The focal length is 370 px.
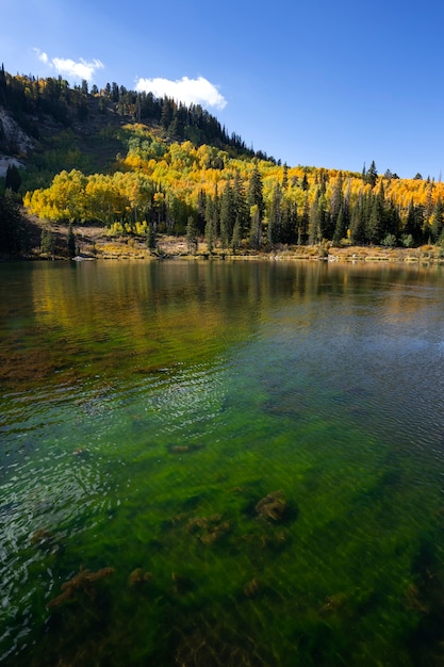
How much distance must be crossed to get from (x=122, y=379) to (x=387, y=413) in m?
13.2

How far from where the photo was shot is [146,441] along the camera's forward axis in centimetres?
1411

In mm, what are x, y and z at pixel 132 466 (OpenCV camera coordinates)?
(-3017, 4472, 12547)

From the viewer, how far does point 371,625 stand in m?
7.50

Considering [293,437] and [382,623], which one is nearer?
[382,623]

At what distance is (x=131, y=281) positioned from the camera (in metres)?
66.4

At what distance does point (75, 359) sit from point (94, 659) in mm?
18398

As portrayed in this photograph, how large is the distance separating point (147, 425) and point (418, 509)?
995 centimetres

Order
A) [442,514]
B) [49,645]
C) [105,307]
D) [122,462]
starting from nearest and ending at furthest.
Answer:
[49,645] → [442,514] → [122,462] → [105,307]

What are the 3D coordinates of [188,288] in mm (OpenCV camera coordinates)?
(-5089, -6976, 57344)

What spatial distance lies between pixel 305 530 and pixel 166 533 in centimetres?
366

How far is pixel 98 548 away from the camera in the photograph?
930 cm

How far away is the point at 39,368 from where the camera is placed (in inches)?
860

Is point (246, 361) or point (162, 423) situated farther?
point (246, 361)

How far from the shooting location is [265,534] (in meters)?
9.72

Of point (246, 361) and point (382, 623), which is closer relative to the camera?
point (382, 623)

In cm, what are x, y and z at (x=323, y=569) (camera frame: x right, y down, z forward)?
(237, 552, 870)

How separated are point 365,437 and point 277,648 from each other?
8.90 meters

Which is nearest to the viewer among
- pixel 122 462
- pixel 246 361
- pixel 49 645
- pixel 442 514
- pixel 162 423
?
pixel 49 645

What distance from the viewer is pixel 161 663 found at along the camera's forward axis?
6.71m

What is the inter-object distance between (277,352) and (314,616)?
18.4 metres

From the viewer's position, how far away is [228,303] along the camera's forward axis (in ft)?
144

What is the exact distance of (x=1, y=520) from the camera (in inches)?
399
